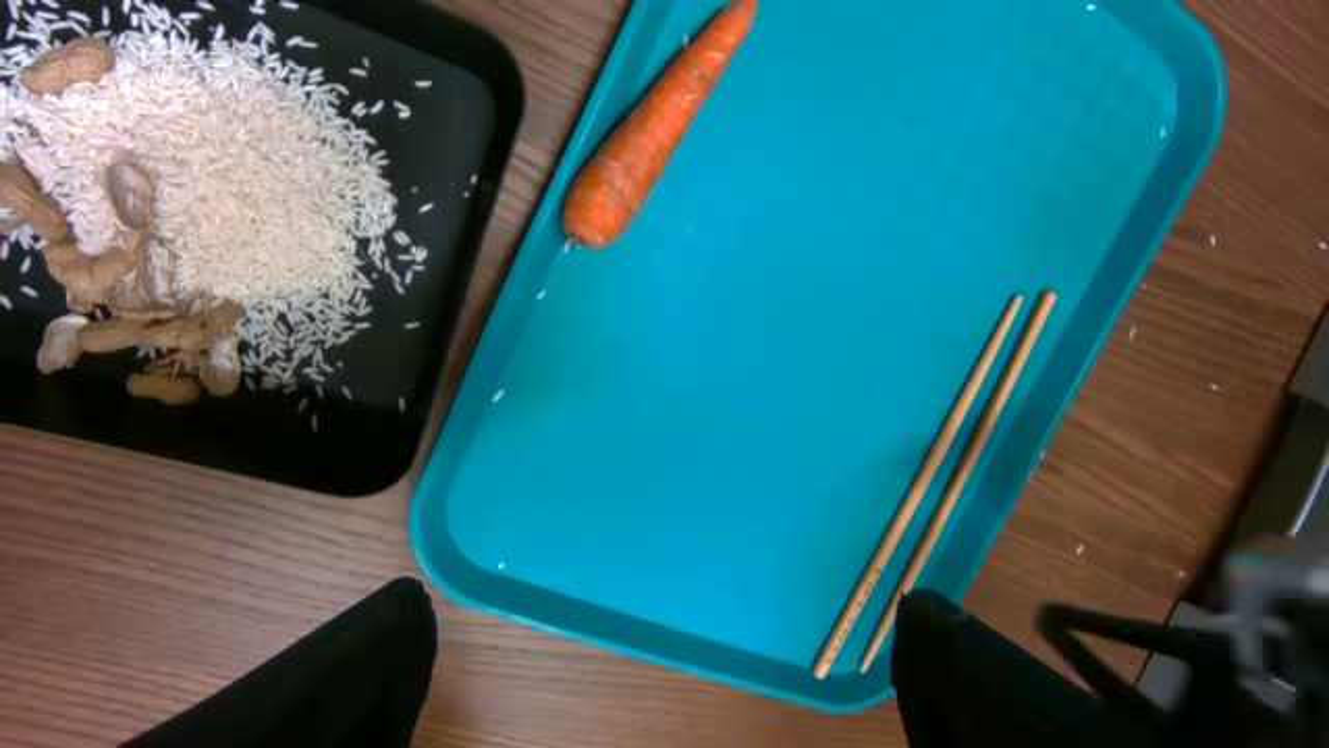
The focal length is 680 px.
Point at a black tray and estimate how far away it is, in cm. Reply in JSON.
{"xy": [241, 435], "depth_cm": 28.2}
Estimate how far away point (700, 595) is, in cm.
36.3
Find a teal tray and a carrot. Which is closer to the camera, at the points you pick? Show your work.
Teal tray: at (943, 154), depth ≈ 33.5 cm
Carrot: at (619, 175), depth ≈ 27.6 cm
Comparison: 27.6 < 33.5
Closer to the camera: carrot
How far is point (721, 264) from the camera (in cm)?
32.2
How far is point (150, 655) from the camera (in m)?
0.300
